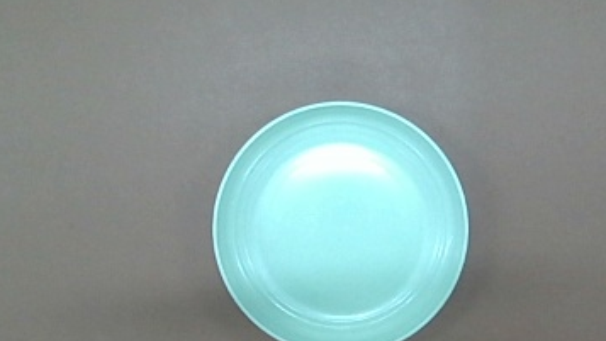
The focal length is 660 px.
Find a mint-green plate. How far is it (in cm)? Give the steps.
Position in the image: (342, 212)
Edge pixels: (213, 229), (467, 229)
Size in the image = 467 - 213 = 254 px
Real size: about 19.6 cm
Depth = focal length * real size / size in the image = 660 * 19.6 / 254 = 50.9 cm
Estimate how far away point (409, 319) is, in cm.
52.4
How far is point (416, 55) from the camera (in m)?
0.512
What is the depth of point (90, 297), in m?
0.538
